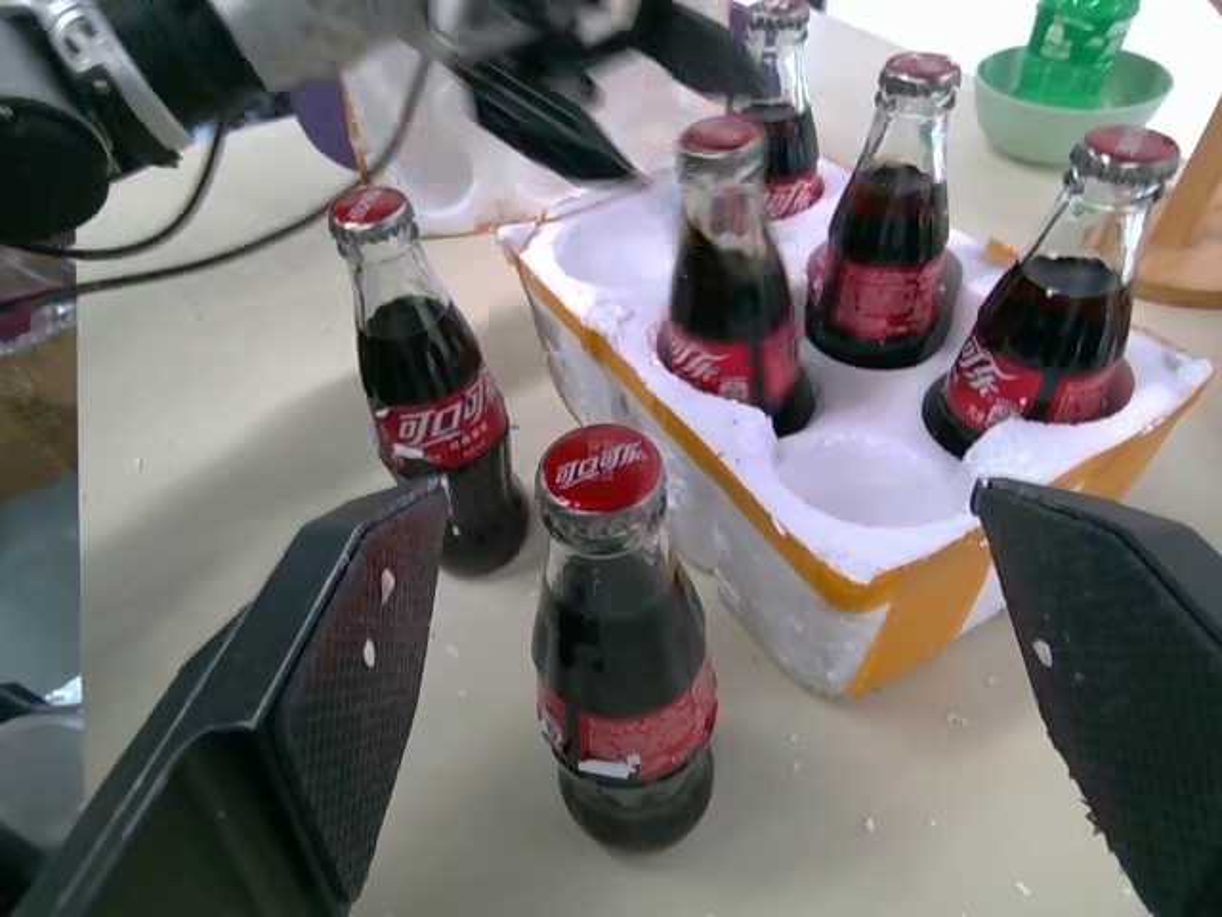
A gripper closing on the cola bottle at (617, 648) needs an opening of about 47 mm.
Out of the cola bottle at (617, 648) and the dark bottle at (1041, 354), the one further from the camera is the dark bottle.
